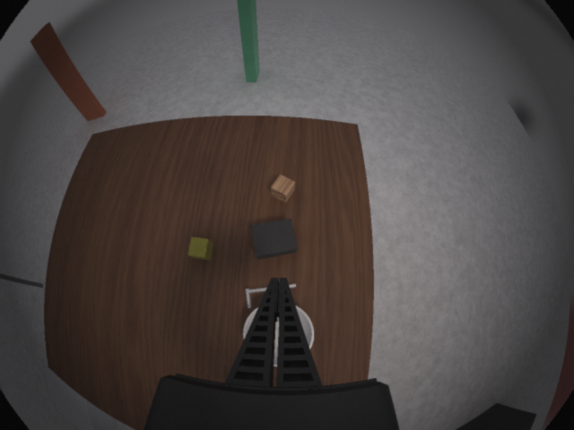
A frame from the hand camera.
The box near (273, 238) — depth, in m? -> about 0.309 meters
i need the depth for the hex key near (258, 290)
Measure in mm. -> about 306 millimeters
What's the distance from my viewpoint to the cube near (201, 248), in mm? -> about 303 millimeters
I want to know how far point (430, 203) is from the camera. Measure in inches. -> about 44.4 inches
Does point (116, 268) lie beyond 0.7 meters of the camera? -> no
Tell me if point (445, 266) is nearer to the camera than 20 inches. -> no
